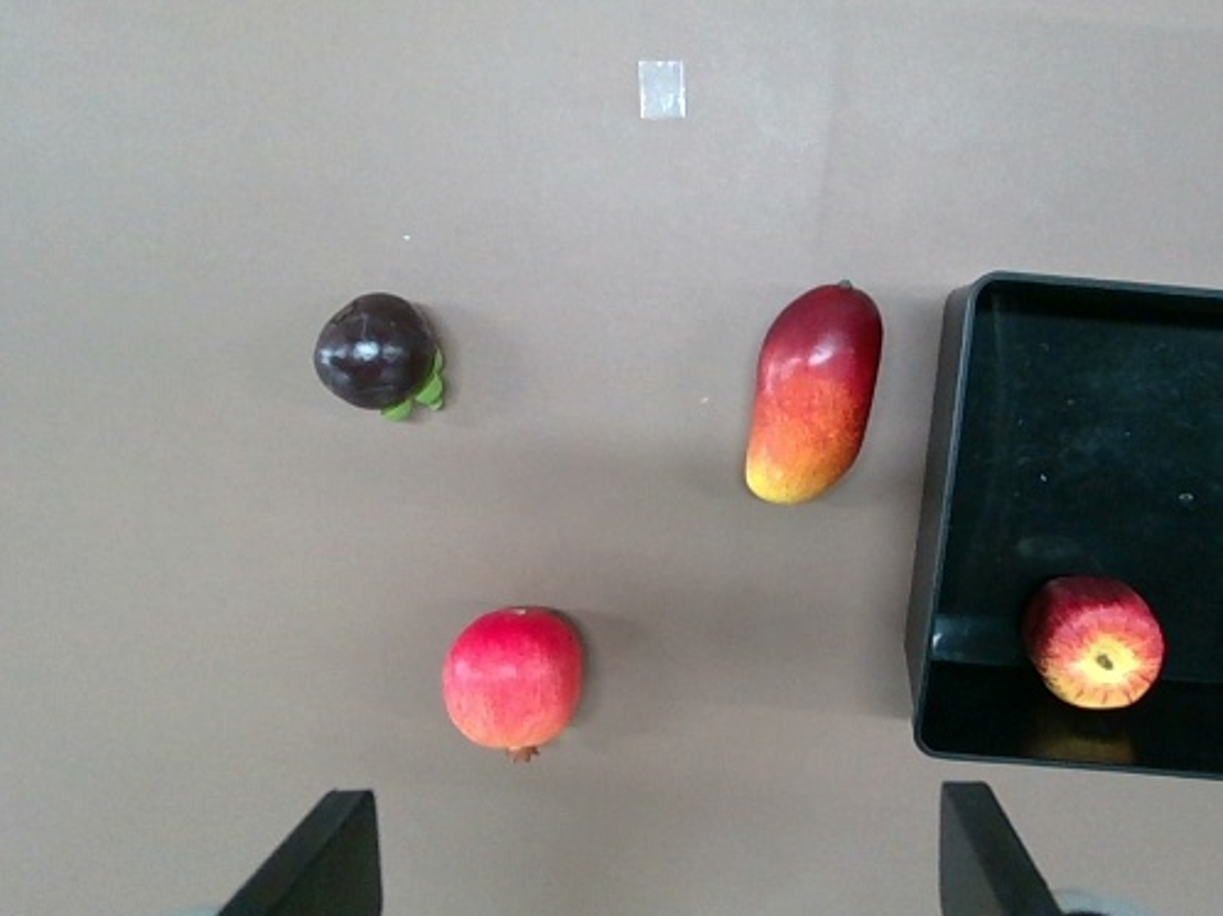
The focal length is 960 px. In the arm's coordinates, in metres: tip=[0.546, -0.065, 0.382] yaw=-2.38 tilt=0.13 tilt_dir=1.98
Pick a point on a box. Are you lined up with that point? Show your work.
Box: pixel (1118, 435)
Where the gripper would land: (736, 415)
Error right in the picture ≈ 0.218 m
Error up in the picture ≈ -0.015 m
Picture right, in the arm's axes = (cos(yaw), sin(yaw)) = (cos(-2.38), sin(-2.38)) = (-0.724, -0.690)
Picture up, in the arm's axes = (-sin(yaw), cos(yaw)) = (0.690, -0.724)
Move = error right · picture right + error up · picture up = 0.218 · (-0.724, -0.690) + (-0.015) · (0.690, -0.724) = (-0.168, -0.140) m
Target = tip + move = (0.546, -0.065) + (-0.168, -0.140) = (0.378, -0.205) m
Length of the move = √((-0.168)² + (-0.140)²) = 0.219 m
Lined up (within 0.02 m)? 0.219 ≥ 0.02, so no
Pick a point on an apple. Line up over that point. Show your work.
Apple: pixel (1091, 634)
Where the gripper would land: (736, 415)
Error right in the picture ≈ 0.187 m
Error up in the picture ≈ -0.108 m
Picture right, in the arm's axes = (cos(yaw), sin(yaw)) = (cos(-2.38), sin(-2.38)) = (-0.724, -0.690)
Picture up, in the arm's axes = (-sin(yaw), cos(yaw)) = (0.690, -0.724)
Move = error right · picture right + error up · picture up = 0.187 · (-0.724, -0.690) + (-0.108) · (0.690, -0.724) = (-0.210, -0.051) m
Target = tip + move = (0.546, -0.065) + (-0.210, -0.051) = (0.336, -0.116) m
Length of the move = √((-0.210)² + (-0.051)²) = 0.216 m
Lined up to begin with (within 0.02 m)? 0.216 ≥ 0.02, so no
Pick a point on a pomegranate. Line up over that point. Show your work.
Pomegranate: pixel (516, 664)
Where the gripper would land: (736, 415)
Error right in the picture ≈ -0.119 m
Error up in the picture ≈ -0.125 m
Picture right, in the arm's axes = (cos(yaw), sin(yaw)) = (cos(-2.38), sin(-2.38)) = (-0.724, -0.690)
Picture up, in the arm's axes = (-sin(yaw), cos(yaw)) = (0.690, -0.724)
Move = error right · picture right + error up · picture up = -0.119 · (-0.724, -0.690) + (-0.125) · (0.690, -0.724) = (0.000, 0.173) m
Target = tip + move = (0.546, -0.065) + (0.000, 0.173) = (0.546, 0.108) m
Length of the move = √(0.000² + 0.173²) = 0.173 m
Lined up to begin with (within 0.02 m)? 0.173 ≥ 0.02, so no
